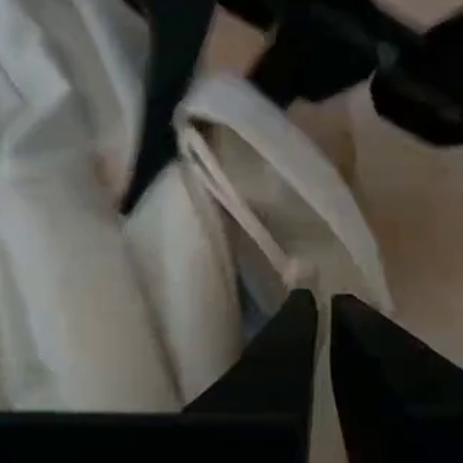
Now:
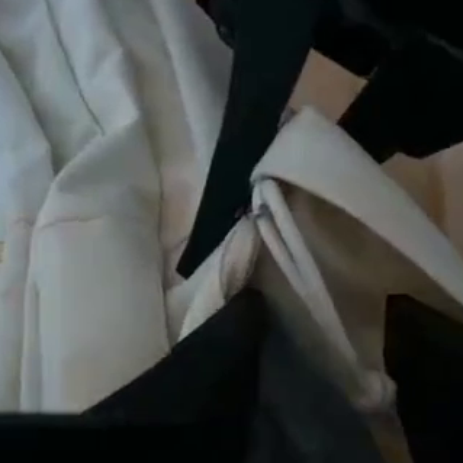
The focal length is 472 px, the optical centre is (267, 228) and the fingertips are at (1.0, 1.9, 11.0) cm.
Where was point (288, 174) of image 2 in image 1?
[205, 114]
